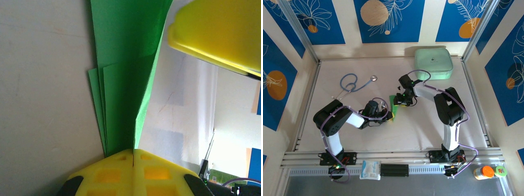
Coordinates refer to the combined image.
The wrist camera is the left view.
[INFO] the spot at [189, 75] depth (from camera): 22 cm
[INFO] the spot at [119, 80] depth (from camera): 8 cm
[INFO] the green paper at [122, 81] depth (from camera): 9 cm
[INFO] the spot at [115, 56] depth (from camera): 8 cm
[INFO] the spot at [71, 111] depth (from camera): 7 cm
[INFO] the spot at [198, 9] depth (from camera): 6 cm
